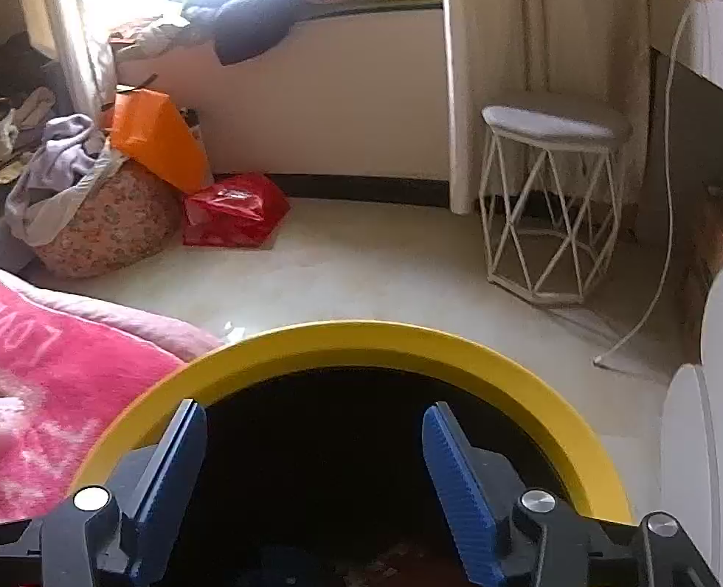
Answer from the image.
**Question:** Work out whether pixel (403, 535) or pixel (264, 302) is the more distant one.
A) pixel (264, 302)
B) pixel (403, 535)
**Answer:** A

**Question:** Work out which of pixel (678, 181) and pixel (299, 445) is closer to the camera.
A) pixel (299, 445)
B) pixel (678, 181)
**Answer:** A

**Question:** Tell me how far into the scene pixel (428, 323) sits, measured from the camera.
A) 104.8cm
B) 204.4cm
C) 53.7cm
**Answer:** A

**Question:** What's the z-distance of pixel (410, 21) from the camera?
A) 109.7cm
B) 324.4cm
C) 188.6cm
**Answer:** A

**Question:** Please verify whether the lens is less than 200cm from pixel (655, 248).
A) No
B) Yes
**Answer:** B

**Question:** How far do you reckon pixel (678, 181) is from pixel (264, 302)?
A) 56.0cm
B) 26.6cm
C) 117.9cm
**Answer:** C

